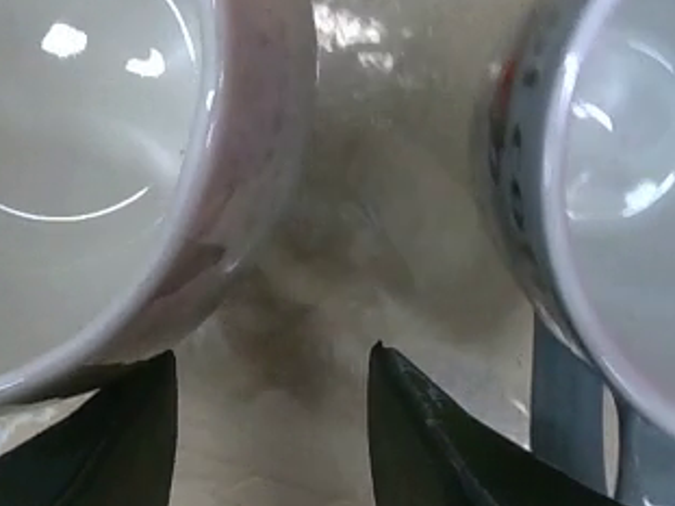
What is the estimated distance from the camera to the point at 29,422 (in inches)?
7.02

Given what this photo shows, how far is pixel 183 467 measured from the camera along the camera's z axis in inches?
7.14

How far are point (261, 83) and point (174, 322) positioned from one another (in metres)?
0.033

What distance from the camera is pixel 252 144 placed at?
99mm

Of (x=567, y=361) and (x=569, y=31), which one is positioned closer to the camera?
(x=569, y=31)

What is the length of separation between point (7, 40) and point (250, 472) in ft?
0.329

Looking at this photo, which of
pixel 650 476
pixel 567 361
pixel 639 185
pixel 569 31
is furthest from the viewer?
pixel 639 185

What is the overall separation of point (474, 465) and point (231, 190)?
0.040 meters

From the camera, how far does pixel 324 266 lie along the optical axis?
0.176 meters

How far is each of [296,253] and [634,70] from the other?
7.3 centimetres

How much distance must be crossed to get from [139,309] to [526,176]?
44mm

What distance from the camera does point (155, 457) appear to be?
0.411ft

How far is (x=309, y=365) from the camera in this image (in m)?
0.179

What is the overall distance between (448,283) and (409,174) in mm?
24

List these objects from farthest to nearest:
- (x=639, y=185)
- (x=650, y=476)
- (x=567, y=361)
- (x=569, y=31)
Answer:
(x=639, y=185), (x=567, y=361), (x=650, y=476), (x=569, y=31)

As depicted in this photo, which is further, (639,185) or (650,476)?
(639,185)

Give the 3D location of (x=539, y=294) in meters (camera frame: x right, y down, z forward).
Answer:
(0.024, 0.005, 0.104)

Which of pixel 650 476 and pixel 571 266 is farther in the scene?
pixel 650 476

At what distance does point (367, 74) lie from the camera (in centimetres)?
17.1

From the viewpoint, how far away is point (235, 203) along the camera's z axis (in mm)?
100

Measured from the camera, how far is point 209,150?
0.281 ft

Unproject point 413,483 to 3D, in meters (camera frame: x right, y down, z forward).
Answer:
(0.008, 0.026, 0.096)

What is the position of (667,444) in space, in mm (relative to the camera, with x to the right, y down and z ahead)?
(42, 25, 112)
